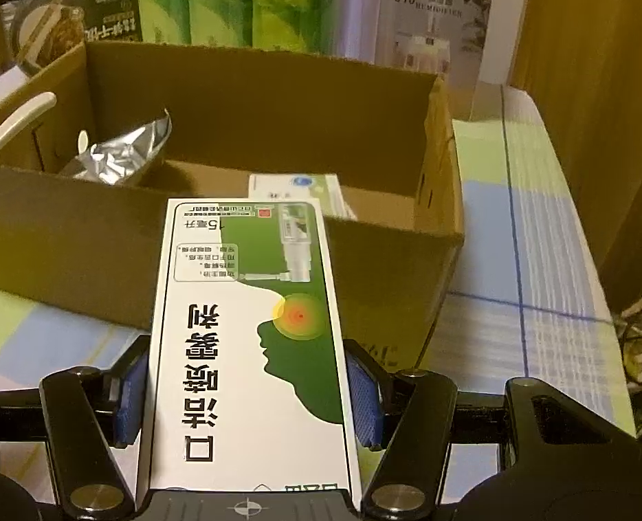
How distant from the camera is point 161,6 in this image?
1.864ft

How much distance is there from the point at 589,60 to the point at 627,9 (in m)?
0.106

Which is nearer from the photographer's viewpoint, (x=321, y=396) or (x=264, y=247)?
(x=321, y=396)

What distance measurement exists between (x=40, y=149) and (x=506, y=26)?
695mm

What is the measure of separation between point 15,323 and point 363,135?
33.0 centimetres

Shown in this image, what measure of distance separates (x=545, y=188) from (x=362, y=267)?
354mm

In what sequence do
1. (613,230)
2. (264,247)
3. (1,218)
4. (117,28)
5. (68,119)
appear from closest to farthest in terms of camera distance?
(264,247) → (1,218) → (68,119) → (117,28) → (613,230)

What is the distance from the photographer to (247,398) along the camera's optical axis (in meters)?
0.118

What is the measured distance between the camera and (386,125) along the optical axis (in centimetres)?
43.7

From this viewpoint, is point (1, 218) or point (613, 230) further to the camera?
point (613, 230)

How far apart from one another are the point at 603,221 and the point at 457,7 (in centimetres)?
53.7

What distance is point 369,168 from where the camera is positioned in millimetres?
471

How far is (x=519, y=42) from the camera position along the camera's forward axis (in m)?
0.678

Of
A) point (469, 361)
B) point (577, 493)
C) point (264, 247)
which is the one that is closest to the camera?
point (577, 493)

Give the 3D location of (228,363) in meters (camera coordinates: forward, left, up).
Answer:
(0.124, 0.022, -0.026)

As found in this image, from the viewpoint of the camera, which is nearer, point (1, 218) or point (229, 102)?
point (1, 218)

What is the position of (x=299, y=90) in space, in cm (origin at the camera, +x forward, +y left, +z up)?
(42.7, 1.7, 14.6)

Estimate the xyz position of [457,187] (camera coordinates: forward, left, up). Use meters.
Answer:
(0.284, -0.078, 0.040)

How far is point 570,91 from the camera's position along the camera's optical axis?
2.329 ft

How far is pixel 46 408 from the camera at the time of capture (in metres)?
0.077

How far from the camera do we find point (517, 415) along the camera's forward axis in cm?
8.0

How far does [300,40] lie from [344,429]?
0.518 m

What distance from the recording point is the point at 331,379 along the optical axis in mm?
125
